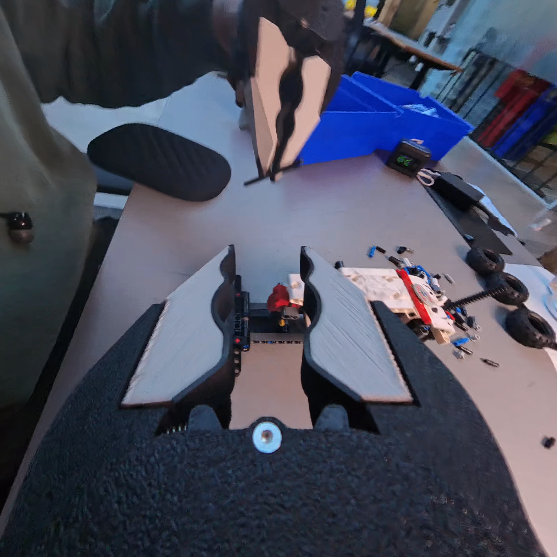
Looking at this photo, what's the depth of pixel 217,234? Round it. It's 31cm away.
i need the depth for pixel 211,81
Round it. It's about 62cm away.
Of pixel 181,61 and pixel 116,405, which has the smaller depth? That's pixel 116,405.
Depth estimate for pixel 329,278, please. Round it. It's 11cm away.
